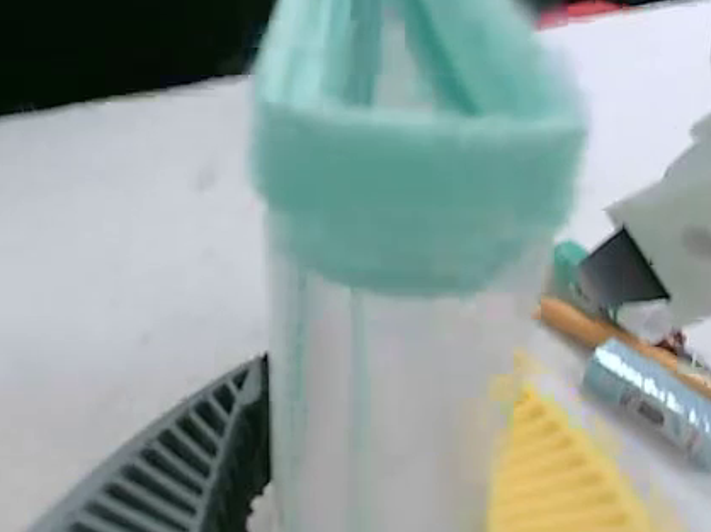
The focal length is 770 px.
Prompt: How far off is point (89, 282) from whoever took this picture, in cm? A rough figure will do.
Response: 37 cm

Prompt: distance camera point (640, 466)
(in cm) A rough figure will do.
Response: 30 cm

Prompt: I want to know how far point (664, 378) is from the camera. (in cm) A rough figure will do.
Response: 31 cm

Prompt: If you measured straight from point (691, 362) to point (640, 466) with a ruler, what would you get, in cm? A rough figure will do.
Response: 6 cm

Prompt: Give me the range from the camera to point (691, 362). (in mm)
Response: 332 mm

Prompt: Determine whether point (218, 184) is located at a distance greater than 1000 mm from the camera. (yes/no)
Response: no

